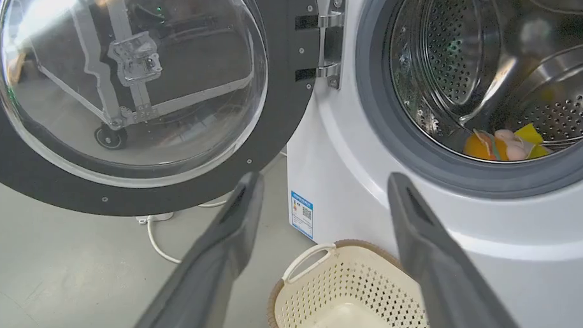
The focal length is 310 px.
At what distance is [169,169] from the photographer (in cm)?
40.5

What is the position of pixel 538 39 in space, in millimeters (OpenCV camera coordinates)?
(497, -253, 579)

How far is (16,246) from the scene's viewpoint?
804 mm

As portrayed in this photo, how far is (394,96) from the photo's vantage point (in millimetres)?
483

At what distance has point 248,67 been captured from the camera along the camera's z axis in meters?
0.370

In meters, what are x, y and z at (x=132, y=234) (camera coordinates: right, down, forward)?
(-0.407, 0.182, 0.830)

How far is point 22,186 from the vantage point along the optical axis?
0.410 metres

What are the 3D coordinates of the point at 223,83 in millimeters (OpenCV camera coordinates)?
(-79, -96, 376)

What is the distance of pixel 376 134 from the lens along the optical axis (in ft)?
1.637

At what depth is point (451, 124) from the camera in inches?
29.85

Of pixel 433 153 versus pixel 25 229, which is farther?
pixel 25 229

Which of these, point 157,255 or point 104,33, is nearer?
point 104,33

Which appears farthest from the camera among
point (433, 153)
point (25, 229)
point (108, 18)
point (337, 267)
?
point (25, 229)

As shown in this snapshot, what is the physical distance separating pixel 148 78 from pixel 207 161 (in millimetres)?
117

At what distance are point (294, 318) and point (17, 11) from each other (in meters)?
0.566

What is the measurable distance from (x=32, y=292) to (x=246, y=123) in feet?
2.190

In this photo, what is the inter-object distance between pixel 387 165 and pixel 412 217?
1.449ft

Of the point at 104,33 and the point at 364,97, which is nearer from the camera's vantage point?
the point at 104,33

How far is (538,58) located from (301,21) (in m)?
0.517

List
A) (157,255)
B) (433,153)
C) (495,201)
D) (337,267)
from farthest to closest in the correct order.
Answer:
(157,255), (337,267), (433,153), (495,201)

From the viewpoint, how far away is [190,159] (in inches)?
16.17

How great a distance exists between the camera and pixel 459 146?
0.651 meters

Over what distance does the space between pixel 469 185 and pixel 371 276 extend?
269 millimetres
